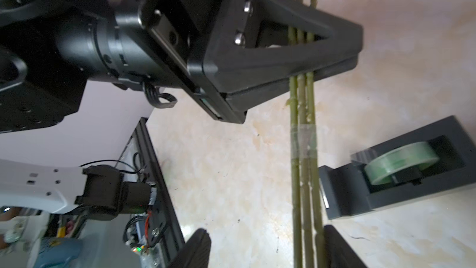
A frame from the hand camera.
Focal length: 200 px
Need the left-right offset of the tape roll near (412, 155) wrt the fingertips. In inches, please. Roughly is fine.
4 in to the right

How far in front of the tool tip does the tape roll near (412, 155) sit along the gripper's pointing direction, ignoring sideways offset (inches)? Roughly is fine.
2 in

